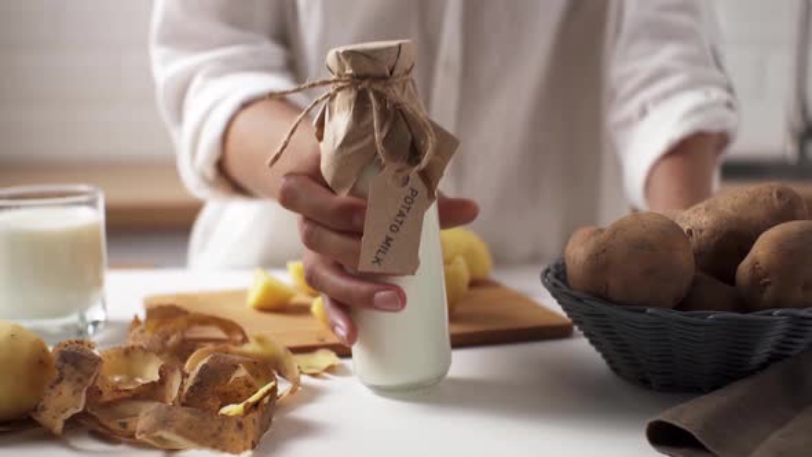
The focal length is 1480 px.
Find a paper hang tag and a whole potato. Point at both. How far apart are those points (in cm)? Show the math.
Paper hang tag: pixel (394, 223), depth: about 78.0 cm
Whole potato: pixel (632, 262), depth: about 78.3 cm
Offset across the image: about 12.7 cm
Depth offset = 78.3 - 78.0 = 0.3 cm
Total distance = sqrt(offset across the image^2 + depth offset^2) = sqrt(12.7^2 + 0.3^2) = 12.7 cm
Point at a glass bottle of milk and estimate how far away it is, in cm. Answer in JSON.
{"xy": [408, 328], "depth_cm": 81.1}
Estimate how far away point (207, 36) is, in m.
1.202
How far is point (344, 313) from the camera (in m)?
0.822
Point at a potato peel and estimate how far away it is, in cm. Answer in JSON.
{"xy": [182, 332], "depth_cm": 90.0}
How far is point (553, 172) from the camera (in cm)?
131.6
